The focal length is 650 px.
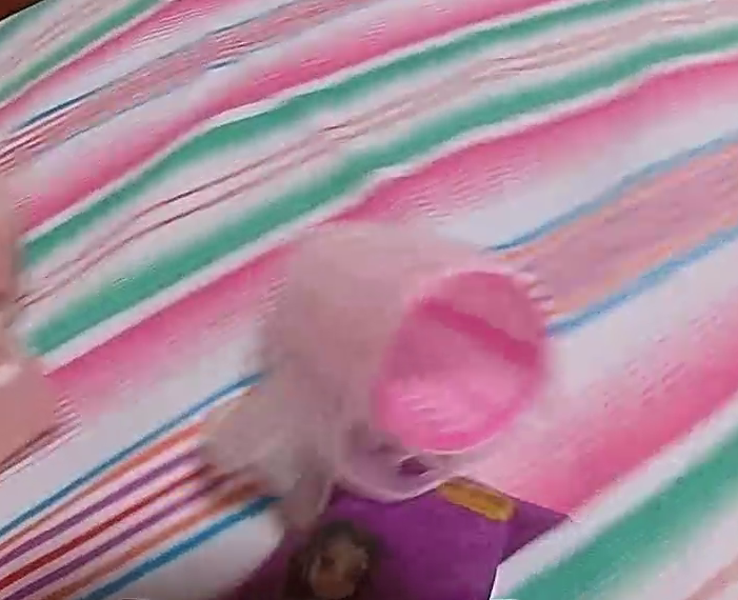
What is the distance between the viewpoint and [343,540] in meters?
0.098

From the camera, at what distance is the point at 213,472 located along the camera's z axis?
0.468ft

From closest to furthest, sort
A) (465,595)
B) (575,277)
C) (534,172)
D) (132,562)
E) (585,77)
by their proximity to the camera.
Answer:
1. (465,595)
2. (132,562)
3. (575,277)
4. (534,172)
5. (585,77)

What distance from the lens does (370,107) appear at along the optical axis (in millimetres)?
223

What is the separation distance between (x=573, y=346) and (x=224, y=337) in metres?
0.089

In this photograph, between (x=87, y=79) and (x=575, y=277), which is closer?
(x=575, y=277)

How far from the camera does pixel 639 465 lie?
0.133 m

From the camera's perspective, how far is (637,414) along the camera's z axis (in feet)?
0.465

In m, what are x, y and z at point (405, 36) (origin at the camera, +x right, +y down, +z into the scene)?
(0.016, -0.109, 0.251)

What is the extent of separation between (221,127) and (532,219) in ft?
0.372

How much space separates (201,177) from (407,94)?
78mm

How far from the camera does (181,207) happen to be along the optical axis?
201mm

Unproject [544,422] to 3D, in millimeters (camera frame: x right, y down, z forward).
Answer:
(40, 27, 143)

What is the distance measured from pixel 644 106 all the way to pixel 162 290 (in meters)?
0.178

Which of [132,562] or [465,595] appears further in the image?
[132,562]

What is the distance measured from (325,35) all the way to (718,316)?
186 mm

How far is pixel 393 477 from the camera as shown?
0.099 meters

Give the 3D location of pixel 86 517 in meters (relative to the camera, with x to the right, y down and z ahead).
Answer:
(-0.067, 0.050, 0.137)

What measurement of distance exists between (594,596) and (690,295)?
8.8 cm

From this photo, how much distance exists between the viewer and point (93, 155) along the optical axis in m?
0.227

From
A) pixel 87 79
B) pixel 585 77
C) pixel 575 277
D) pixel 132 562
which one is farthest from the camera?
pixel 87 79

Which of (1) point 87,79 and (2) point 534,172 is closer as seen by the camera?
(2) point 534,172

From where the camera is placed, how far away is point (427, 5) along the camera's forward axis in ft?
0.873
